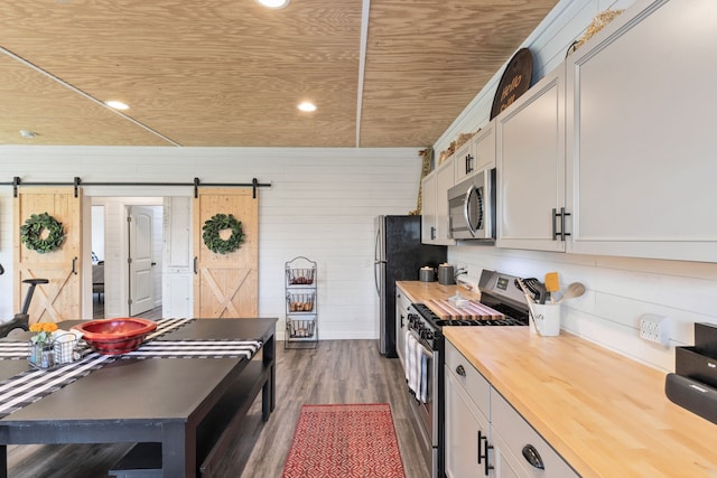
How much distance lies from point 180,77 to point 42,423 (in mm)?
2446

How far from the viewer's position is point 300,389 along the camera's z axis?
332 centimetres

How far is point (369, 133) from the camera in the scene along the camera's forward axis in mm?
4195

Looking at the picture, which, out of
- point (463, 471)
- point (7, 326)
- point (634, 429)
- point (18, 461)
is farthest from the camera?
point (7, 326)

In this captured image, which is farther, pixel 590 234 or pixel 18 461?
pixel 18 461

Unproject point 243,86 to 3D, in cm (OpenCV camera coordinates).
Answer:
(-96, -127, 289)

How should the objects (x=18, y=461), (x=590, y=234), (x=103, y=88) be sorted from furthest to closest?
1. (x=103, y=88)
2. (x=18, y=461)
3. (x=590, y=234)

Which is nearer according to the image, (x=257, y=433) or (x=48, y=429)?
(x=48, y=429)

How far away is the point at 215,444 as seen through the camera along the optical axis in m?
1.72

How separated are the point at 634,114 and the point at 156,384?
2.09 m

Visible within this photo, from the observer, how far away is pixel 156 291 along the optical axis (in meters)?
7.41

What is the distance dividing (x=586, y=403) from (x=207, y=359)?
5.69 feet

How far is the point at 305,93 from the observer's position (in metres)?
3.04

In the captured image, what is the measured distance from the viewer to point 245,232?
4.82 m

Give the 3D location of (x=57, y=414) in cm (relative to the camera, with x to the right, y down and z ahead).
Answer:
(-112, 66, 129)

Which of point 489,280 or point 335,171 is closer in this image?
point 489,280

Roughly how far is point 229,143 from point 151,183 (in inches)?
49.0

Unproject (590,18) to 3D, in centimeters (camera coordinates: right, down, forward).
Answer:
(113, -108, 169)

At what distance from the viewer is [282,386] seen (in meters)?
3.37

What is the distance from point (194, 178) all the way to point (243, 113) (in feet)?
5.85

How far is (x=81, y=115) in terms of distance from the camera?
3.61 m

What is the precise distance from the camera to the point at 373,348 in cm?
448

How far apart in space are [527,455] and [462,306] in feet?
4.87
